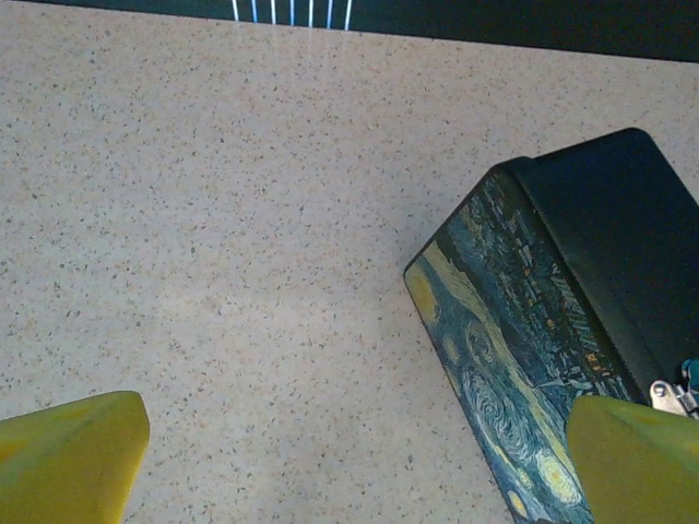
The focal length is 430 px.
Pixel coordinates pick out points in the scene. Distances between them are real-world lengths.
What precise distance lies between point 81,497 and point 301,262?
0.922 feet

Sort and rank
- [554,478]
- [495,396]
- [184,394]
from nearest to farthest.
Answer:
1. [554,478]
2. [495,396]
3. [184,394]

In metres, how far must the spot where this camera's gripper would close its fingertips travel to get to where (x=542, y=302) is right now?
0.139

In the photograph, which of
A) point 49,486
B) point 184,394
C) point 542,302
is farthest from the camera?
point 184,394

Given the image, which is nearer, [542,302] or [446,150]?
[542,302]

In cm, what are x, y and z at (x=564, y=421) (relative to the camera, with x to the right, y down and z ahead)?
(10.7, 8.0, 21.0)

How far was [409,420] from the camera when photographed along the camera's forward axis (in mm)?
321

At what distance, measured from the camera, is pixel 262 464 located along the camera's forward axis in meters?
0.300

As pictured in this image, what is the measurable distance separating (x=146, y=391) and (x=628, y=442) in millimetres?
311

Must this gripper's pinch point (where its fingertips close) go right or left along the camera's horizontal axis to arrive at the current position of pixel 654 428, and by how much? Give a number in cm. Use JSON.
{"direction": "right", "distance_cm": 5.1}

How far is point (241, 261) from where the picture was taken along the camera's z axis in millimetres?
346

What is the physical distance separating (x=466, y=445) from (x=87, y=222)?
1.139 feet

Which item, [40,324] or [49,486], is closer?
[49,486]

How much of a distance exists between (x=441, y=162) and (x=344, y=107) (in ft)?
0.349

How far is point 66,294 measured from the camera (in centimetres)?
32.2

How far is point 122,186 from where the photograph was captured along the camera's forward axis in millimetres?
355

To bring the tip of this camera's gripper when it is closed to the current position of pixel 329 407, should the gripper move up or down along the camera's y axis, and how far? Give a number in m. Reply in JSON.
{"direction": "down", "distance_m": 0.075}

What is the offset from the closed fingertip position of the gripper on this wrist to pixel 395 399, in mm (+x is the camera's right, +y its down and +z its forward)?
(34, 71, 232)

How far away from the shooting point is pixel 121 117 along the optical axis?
376mm

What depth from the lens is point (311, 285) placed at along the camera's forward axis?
0.346m

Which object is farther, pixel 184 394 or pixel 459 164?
pixel 459 164

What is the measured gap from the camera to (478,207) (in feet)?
0.727

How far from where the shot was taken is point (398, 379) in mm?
330

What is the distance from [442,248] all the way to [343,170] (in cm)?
14.8

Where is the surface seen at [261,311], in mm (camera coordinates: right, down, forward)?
(-69, 40, 335)

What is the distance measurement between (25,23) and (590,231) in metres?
0.507

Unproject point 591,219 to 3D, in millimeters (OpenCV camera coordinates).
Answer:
(109, -19, 189)
